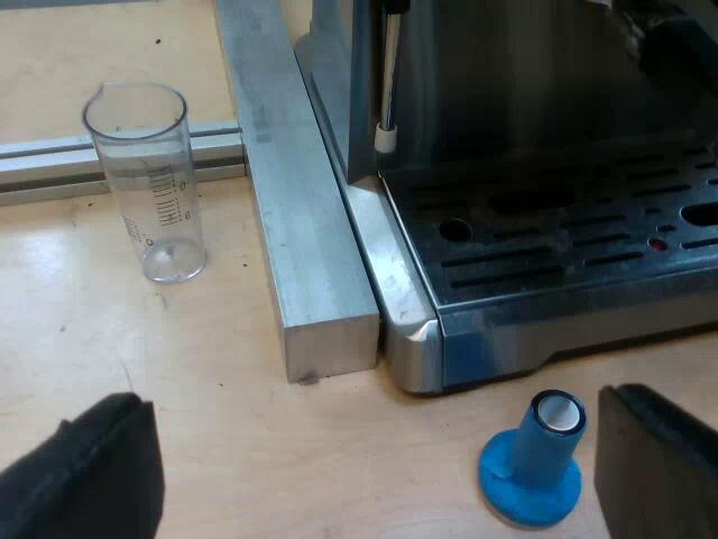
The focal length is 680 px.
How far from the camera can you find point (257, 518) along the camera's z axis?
33.4 cm

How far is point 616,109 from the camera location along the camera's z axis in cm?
43.2

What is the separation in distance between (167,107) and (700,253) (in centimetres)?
31.1

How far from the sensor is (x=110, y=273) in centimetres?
43.4

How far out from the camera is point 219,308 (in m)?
0.42

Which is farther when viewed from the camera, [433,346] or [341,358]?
[341,358]

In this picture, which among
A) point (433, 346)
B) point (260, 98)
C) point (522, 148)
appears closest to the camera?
point (433, 346)

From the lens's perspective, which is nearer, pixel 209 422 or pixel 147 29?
pixel 209 422

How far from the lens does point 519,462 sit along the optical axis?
1.055 ft

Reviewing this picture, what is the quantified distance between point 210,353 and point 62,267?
12.1 centimetres

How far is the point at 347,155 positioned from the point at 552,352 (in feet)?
0.55

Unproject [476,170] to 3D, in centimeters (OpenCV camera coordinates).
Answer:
(6.8, -7.3, 42.8)

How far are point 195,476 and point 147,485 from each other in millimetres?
247

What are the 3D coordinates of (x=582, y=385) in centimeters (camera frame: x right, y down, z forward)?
(12.3, 5.7, 39.3)

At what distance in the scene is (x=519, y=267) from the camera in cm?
37.5

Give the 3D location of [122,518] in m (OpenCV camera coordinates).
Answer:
(-0.037, 0.035, 0.104)

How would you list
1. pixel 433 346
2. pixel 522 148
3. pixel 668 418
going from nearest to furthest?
pixel 668 418 → pixel 433 346 → pixel 522 148

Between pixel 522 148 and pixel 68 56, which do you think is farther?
pixel 68 56

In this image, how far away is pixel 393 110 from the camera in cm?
38.4

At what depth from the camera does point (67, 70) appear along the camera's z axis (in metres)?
0.58

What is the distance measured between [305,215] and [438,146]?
9.2 cm

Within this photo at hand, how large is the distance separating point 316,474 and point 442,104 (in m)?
0.22

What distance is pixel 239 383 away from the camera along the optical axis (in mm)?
384
